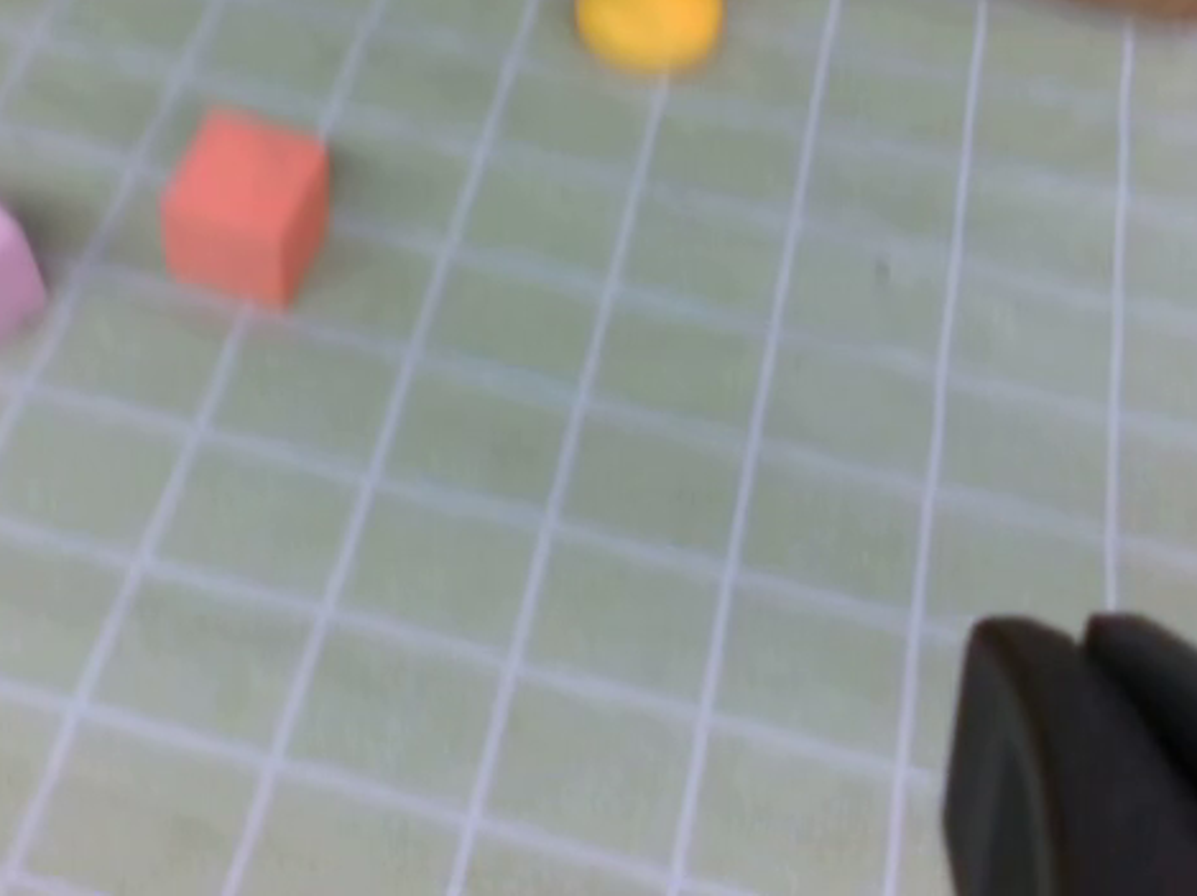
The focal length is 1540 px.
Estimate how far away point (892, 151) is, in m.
0.482
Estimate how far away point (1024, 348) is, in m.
0.444
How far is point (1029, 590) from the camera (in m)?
0.402
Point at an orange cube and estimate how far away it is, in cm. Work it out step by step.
Location: (248, 208)
Endpoints: (218, 291), (273, 126)
Size in pixels = sqrt((273 - 218)^2 + (291 - 126)^2) = 174 px
Actual size: about 4.8 cm
Depth = focal length * actual size / size in pixels = 1540 * 4.8 / 174 = 42.5 cm
